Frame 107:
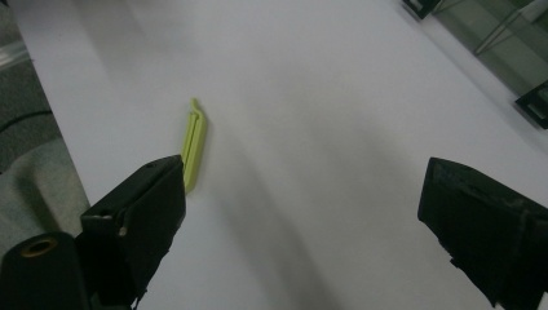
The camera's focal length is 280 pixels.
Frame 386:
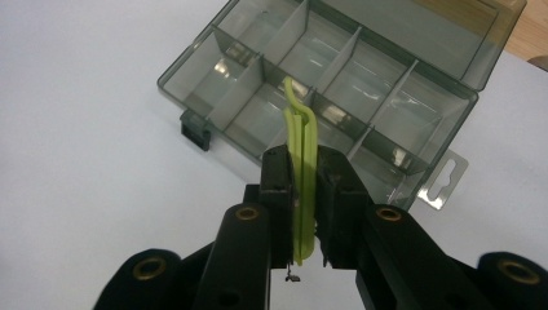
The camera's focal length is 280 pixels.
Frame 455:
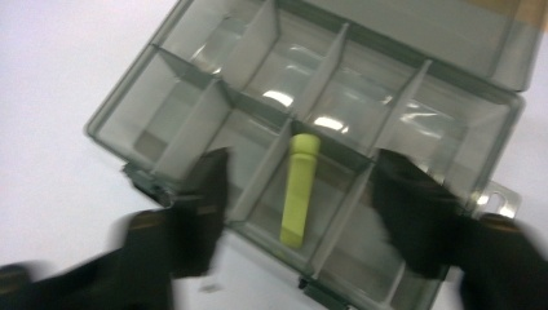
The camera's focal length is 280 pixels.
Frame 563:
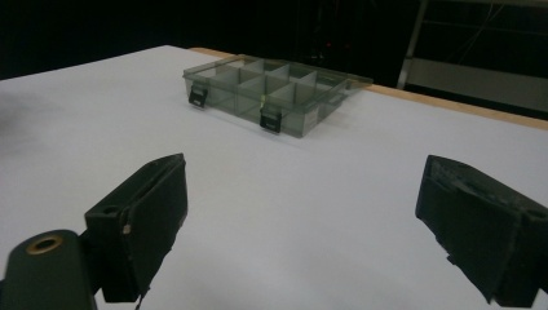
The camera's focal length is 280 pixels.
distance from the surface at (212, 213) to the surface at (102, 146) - 0.167 meters
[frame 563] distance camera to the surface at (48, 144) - 0.306 meters
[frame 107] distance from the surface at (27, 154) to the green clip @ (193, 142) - 0.200 meters
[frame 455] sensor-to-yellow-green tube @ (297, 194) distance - 0.162 meters
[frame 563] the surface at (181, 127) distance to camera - 0.344 meters
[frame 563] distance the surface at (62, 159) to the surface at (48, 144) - 0.044 meters
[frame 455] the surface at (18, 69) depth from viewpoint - 0.219 meters
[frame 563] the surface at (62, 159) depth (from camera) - 0.283 meters
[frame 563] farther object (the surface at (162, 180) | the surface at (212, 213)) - the surface at (212, 213)
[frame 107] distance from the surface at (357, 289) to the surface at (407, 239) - 0.044 meters
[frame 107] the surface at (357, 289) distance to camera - 0.165 meters
